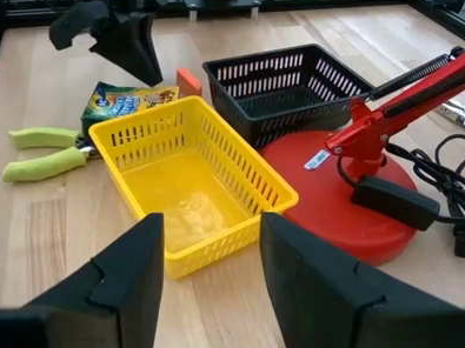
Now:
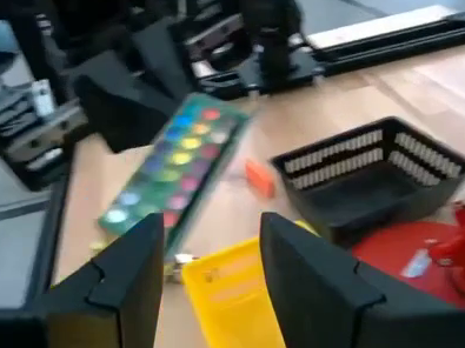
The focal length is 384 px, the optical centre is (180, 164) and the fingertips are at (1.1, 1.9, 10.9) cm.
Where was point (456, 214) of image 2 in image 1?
[352, 112]
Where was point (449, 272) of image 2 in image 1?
[339, 161]
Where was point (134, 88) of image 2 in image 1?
out of view
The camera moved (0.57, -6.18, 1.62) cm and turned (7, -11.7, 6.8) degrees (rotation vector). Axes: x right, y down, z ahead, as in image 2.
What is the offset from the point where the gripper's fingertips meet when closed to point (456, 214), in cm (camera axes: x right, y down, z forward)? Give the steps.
Same point in image 1: (352, 112)
Lens distortion: small
Without the rotation = (352, 112) rotated by (-7, 11.7, -6.8) degrees = (448, 129)
Parallax in y = 129 − 214 = -85 px
Pixels from centre = 129 − 164 = -35 px
Depth = (focal length × move down − pixels from centre × move ahead) ÷ parallax = (384 × (-6.18) − (-35) × 1.62) ÷ (-85) = (-2373.12 − (-56.7)) ÷ (-85) = -2316.42 ÷ (-85) = 27.3 cm
Right of the camera ≈ 19.9 cm
Down from the camera ≈ 3.6 cm
Offset = (right, down, depth) − fingertips = (19.9, 3.6, 27.3) − (1.1, 1.9, 10.9) = (18.8, 1.7, 16.4) cm
Would the fingertips close on that exact spot? no
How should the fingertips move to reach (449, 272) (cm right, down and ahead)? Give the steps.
Same point in image 1: (339, 161)
Lens distortion: small
Without the rotation = (339, 161) rotated by (-7, 11.7, -6.8) degrees = (443, 184)
Parallax in y = 184 − 272 = -88 px
Pixels from centre = 184 − 164 = 20 px
Depth = (focal length × move down − pixels from centre × move ahead) ÷ parallax = (384 × (-6.18) − 20 × 1.62) ÷ (-88) = (-2373.12 − 32.4) ÷ (-88) = -2405.52 ÷ (-88) = 27.3 cm
Right of the camera ≈ 19.3 cm
Down from the camera ≈ 7.7 cm
Offset = (right, down, depth) − fingertips = (19.3, 7.7, 27.3) − (1.1, 1.9, 10.9) = (18.2, 5.8, 16.4) cm
Would the fingertips close on that exact spot? no
